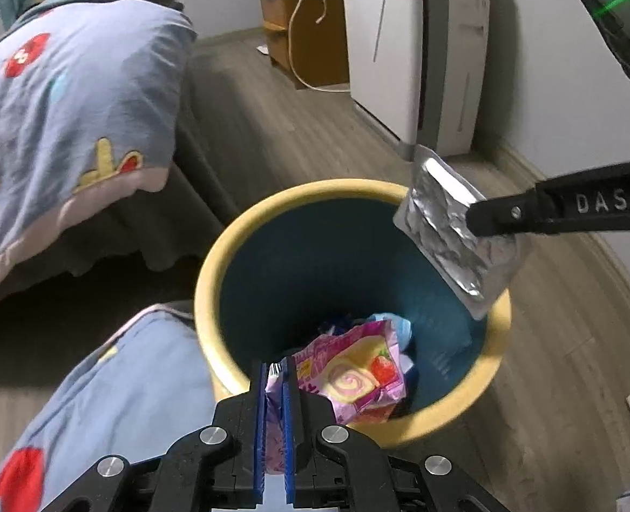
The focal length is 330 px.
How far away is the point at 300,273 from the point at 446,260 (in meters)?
0.22

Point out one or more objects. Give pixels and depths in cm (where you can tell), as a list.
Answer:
- pink snack wrapper [357,372]
- bin [216,266]: 27.8 cm

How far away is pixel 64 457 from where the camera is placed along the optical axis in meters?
0.18

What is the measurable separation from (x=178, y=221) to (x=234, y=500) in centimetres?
44.1

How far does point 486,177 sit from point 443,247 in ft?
2.48

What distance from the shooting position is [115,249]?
0.44m

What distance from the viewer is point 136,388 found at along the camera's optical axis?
0.23 m

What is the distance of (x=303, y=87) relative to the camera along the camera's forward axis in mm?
1261

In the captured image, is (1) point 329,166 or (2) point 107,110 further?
(1) point 329,166

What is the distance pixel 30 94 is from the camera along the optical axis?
0.784ft

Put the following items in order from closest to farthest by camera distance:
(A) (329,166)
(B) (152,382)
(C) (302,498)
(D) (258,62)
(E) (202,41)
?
(C) (302,498)
(B) (152,382)
(A) (329,166)
(D) (258,62)
(E) (202,41)

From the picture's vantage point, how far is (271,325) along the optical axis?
384 millimetres

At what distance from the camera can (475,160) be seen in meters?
0.86

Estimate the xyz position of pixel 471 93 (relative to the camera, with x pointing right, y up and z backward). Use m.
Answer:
(0.420, 0.433, -0.735)

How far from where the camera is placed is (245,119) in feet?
3.58

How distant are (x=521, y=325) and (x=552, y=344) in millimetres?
76

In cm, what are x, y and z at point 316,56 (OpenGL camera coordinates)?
(2.9, 79.5, -115.3)

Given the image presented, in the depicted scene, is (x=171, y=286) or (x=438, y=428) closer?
(x=438, y=428)
